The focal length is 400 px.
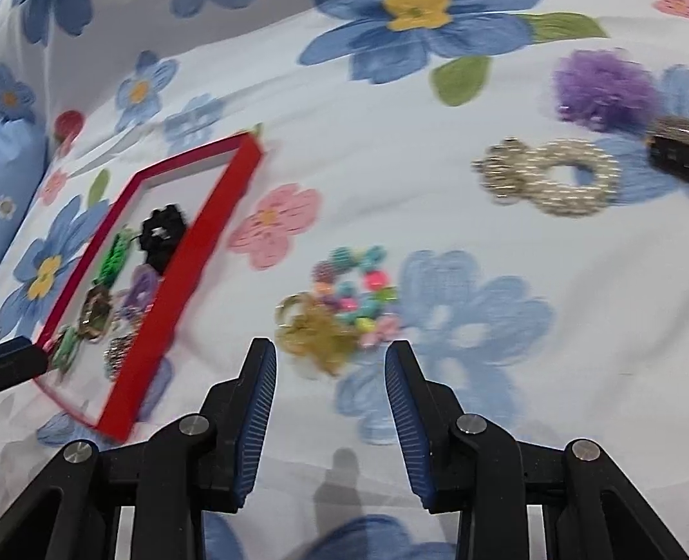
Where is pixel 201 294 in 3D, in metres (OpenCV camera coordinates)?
(-0.107, 0.012, 0.284)

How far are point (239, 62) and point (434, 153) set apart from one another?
1.094 feet

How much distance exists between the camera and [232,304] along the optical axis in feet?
0.87

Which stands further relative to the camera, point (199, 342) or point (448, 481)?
point (199, 342)

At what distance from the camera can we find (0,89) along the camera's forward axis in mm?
532

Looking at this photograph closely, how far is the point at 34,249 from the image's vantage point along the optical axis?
50.6 cm

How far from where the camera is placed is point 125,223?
41.6cm

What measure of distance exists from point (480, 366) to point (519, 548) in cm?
12.8

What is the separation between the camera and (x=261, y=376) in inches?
3.88

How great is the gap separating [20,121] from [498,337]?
926mm

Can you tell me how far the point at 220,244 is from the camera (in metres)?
0.31

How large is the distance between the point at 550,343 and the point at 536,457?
0.10m

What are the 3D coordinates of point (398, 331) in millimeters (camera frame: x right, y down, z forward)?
(27, 26, 198)

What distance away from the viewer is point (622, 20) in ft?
0.80

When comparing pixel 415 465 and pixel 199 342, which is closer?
pixel 415 465

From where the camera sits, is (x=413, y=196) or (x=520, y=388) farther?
(x=413, y=196)

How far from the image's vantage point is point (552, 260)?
18.1 centimetres
